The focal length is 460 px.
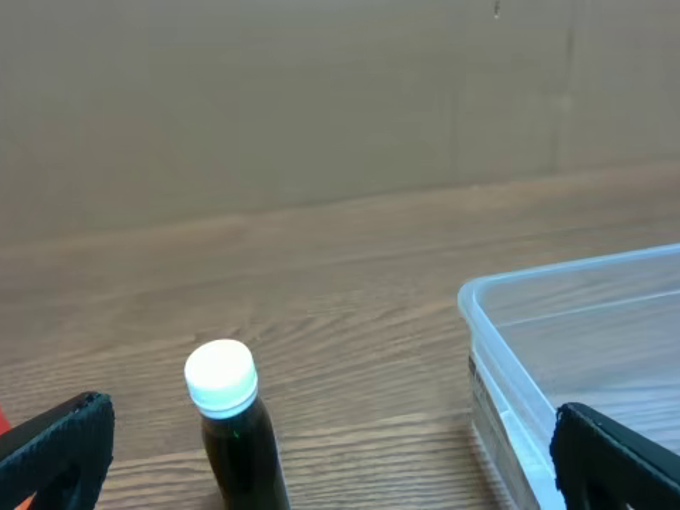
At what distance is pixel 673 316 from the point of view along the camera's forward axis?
30.3 centimetres

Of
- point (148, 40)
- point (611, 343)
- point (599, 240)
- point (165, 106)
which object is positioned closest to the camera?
point (611, 343)

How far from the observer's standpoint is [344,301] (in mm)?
425

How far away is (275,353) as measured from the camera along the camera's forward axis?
0.37 meters

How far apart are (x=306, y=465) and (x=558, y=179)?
533 mm

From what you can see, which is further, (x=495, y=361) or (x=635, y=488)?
(x=495, y=361)

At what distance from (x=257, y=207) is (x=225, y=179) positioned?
5.6cm

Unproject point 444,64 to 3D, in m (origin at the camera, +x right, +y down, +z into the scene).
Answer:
(0.129, -0.236, 0.570)

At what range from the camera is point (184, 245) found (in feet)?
1.82

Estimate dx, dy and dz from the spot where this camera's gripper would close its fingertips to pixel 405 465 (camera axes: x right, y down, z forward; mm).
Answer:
(42, 91, 178)

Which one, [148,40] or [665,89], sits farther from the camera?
[665,89]

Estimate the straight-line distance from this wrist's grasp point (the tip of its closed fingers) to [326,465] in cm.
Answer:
20.4

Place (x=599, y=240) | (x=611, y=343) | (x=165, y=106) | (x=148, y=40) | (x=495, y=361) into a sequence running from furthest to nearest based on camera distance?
(x=165, y=106) > (x=148, y=40) > (x=599, y=240) > (x=611, y=343) > (x=495, y=361)

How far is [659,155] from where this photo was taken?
0.66 m

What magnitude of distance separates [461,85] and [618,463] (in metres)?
0.58

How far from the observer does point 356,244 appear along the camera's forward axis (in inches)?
20.49

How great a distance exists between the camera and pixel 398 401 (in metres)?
0.32

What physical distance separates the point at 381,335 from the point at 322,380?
6.8 cm

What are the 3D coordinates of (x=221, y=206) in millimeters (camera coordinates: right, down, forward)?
(-160, -66, 622)

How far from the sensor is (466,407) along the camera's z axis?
1.006ft

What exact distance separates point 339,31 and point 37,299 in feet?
1.47

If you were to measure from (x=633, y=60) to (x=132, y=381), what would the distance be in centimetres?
68.8

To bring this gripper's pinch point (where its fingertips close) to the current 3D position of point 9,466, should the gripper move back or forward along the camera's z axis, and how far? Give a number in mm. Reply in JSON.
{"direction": "back", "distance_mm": 30}

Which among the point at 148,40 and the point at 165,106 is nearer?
the point at 148,40

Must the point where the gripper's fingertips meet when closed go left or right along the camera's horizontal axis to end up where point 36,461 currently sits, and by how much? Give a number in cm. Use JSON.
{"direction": "left", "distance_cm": 4.5}

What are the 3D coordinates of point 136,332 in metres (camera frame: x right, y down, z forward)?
(-0.183, 0.069, 0.409)

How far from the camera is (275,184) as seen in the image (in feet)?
2.02
